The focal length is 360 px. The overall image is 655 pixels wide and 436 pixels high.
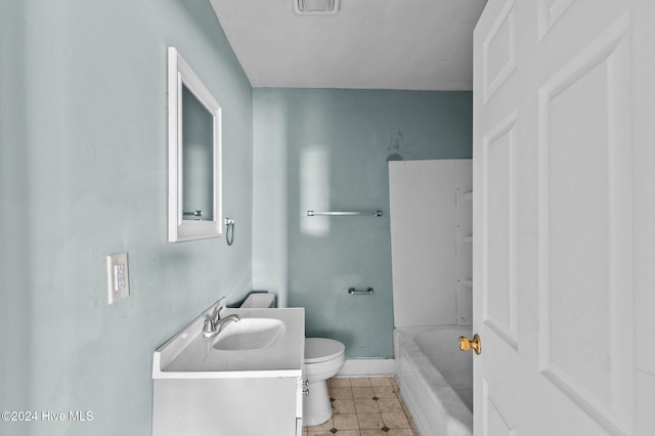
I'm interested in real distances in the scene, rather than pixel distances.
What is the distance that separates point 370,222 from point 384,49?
128cm

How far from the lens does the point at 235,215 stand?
2.34 m

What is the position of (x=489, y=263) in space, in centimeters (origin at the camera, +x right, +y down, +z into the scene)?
(48, 14, 108)

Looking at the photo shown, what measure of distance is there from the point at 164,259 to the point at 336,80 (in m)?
2.02

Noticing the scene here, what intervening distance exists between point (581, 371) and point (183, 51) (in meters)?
1.61

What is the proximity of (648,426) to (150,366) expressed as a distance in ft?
4.00

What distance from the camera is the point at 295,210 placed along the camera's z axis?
9.51 feet

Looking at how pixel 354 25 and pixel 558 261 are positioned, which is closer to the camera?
pixel 558 261

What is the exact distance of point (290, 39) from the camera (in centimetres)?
217

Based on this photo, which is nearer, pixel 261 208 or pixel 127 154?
pixel 127 154

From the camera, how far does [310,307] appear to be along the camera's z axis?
9.55 ft

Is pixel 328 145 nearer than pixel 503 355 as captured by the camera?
No

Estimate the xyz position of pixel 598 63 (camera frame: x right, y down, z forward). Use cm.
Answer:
(45, -26, 61)

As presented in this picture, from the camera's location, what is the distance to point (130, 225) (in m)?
1.04

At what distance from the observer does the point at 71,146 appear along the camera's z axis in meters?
0.80

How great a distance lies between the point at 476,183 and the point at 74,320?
1175 millimetres

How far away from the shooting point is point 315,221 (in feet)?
9.54

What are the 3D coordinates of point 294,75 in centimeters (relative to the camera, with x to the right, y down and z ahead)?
(-25, -106, 269)

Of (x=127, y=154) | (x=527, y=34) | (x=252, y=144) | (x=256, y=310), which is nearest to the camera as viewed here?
(x=527, y=34)

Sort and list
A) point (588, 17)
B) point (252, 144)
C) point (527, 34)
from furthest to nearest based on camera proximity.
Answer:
point (252, 144) → point (527, 34) → point (588, 17)

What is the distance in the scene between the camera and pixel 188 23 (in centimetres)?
151

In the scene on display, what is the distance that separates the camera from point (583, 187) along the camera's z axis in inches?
25.3

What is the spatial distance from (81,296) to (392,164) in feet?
8.02
